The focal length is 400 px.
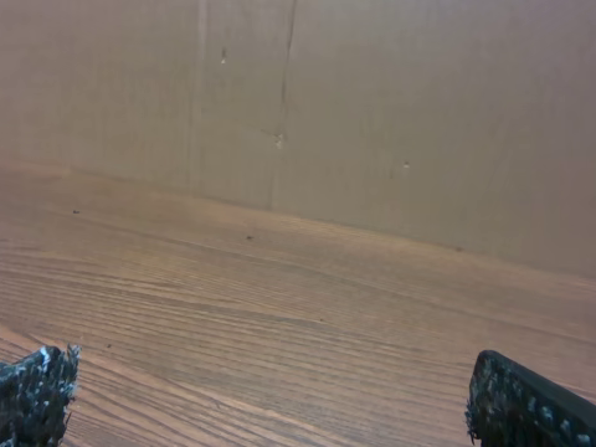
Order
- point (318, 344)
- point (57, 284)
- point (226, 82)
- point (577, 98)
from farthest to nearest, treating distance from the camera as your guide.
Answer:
point (226, 82)
point (577, 98)
point (57, 284)
point (318, 344)

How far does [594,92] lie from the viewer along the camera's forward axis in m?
0.50

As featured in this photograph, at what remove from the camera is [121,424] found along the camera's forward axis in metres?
0.28

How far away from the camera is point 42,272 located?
426 mm

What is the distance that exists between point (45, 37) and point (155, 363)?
61.2 centimetres

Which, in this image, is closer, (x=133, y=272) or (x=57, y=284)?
(x=57, y=284)

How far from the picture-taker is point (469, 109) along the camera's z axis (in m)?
0.54

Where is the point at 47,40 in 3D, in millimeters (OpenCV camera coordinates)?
(-419, -307, 648)

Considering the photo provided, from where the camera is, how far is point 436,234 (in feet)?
2.00

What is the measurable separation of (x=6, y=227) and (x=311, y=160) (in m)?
0.42

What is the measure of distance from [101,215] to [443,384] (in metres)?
0.49

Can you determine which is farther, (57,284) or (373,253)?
(373,253)

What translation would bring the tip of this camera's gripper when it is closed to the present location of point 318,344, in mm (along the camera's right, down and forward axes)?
(24, 79, 285)

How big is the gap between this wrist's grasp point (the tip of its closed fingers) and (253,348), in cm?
28.4

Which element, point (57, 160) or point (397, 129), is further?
point (57, 160)

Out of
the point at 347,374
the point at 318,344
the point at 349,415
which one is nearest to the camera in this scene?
the point at 349,415

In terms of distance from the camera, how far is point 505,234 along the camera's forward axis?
23.11 inches

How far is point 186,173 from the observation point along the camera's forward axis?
67.3cm

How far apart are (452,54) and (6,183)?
0.70 meters

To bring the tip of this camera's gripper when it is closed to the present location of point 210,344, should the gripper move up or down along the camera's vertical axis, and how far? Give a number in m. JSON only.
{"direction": "down", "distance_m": 0.075}

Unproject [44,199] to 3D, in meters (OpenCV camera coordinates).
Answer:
(-0.387, -0.037, 0.592)

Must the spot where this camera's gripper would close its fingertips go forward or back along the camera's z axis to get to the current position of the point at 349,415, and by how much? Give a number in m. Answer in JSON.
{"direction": "forward", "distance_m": 0.218}

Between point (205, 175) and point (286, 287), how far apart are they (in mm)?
293

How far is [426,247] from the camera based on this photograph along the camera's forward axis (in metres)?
0.60

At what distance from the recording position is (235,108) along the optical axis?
2.016 feet

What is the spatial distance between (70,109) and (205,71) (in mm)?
273

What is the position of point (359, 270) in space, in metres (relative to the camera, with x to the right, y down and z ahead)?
(0.077, 0.059, 0.517)
